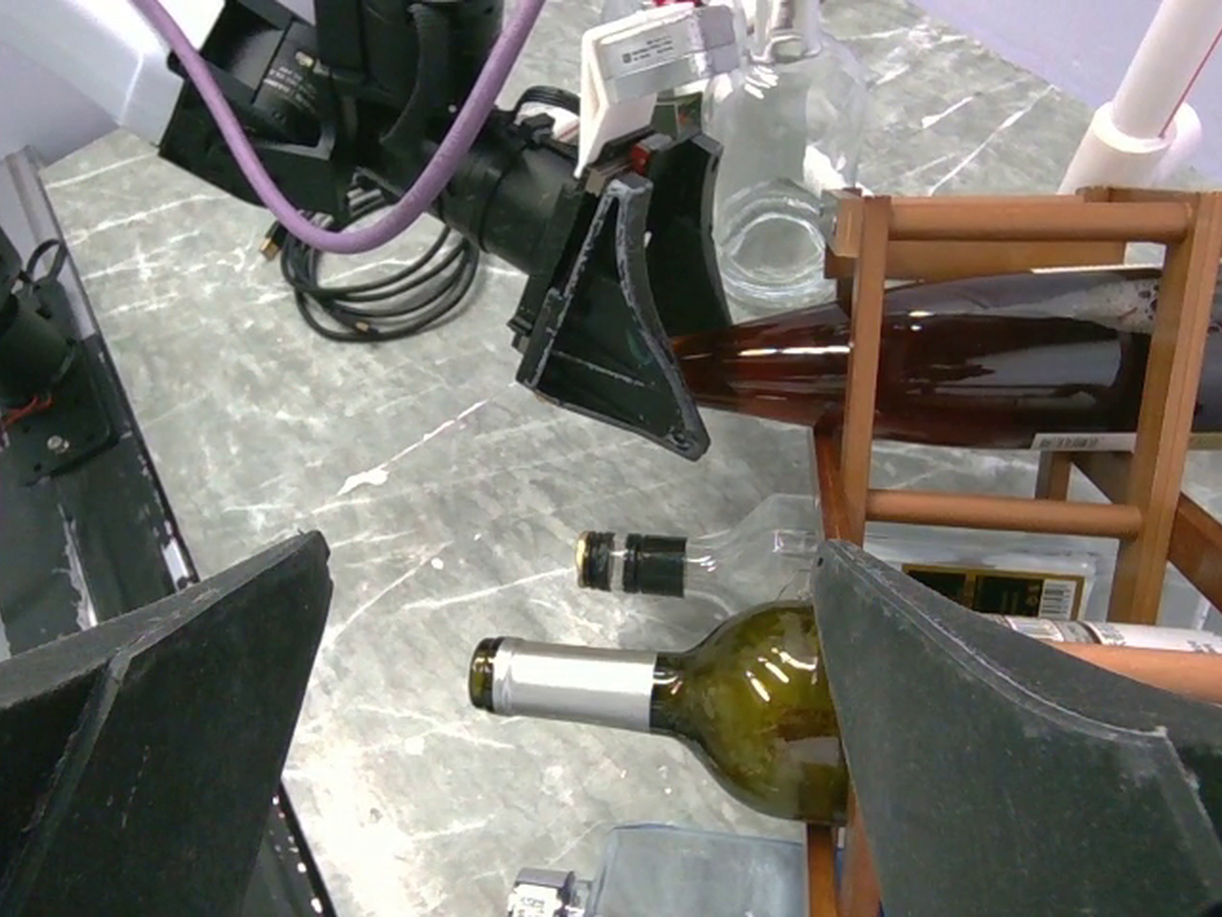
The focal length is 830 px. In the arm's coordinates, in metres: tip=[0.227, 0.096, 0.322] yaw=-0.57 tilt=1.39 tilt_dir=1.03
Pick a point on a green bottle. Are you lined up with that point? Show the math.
Green bottle: pixel (732, 696)
Spot straight below the gripper: (653, 738)
Offset right in the picture: about 0.028 m
Offset up in the picture: about 0.010 m
Picture right, in the arm's axes = (cos(yaw), sin(yaw)) = (cos(-0.57), sin(-0.57)) = (0.842, -0.540)
Picture up, in the arm's axes = (-sin(yaw), cos(yaw)) = (0.540, 0.842)
Move = offset right * picture right + offset up * picture up = 0.028 * (0.842, -0.540) + 0.010 * (0.540, 0.842) = (0.029, -0.007) m
New position = tip + move = (0.227, 0.096) + (0.029, -0.007) = (0.256, 0.089) m
Distance to move = sqrt(0.029^2 + (-0.007)^2) = 0.030 m
Lined up (within 0.02 m)? 0.030 >= 0.02, so no
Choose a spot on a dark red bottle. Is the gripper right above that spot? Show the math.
Dark red bottle: pixel (1018, 348)
Spot straight below the gripper: (653, 738)
Offset right in the picture: about 0.149 m
Offset up in the picture: about 0.140 m
Picture right, in the arm's axes = (cos(yaw), sin(yaw)) = (cos(-0.57), sin(-0.57)) = (0.842, -0.540)
Picture up, in the arm's axes = (-sin(yaw), cos(yaw)) = (0.540, 0.842)
Move = offset right * picture right + offset up * picture up = 0.149 * (0.842, -0.540) + 0.140 * (0.540, 0.842) = (0.201, 0.037) m
New position = tip + move = (0.227, 0.096) + (0.201, 0.037) = (0.428, 0.133) m
Distance to move = sqrt(0.201^2 + 0.037^2) = 0.204 m
Lined up (within 0.02 m)? 0.204 >= 0.02, so no
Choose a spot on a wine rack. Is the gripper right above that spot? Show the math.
Wine rack: pixel (905, 237)
Spot straight below the gripper: (653, 738)
Offset right in the picture: about 0.099 m
Offset up in the picture: about 0.151 m
Picture right, in the arm's axes = (cos(yaw), sin(yaw)) = (cos(-0.57), sin(-0.57)) = (0.842, -0.540)
Picture up, in the arm's axes = (-sin(yaw), cos(yaw)) = (0.540, 0.842)
Move = offset right * picture right + offset up * picture up = 0.099 * (0.842, -0.540) + 0.151 * (0.540, 0.842) = (0.165, 0.074) m
New position = tip + move = (0.227, 0.096) + (0.165, 0.074) = (0.392, 0.170) m
Distance to move = sqrt(0.165^2 + 0.074^2) = 0.181 m
Lined up (within 0.02 m)? 0.181 >= 0.02, so no
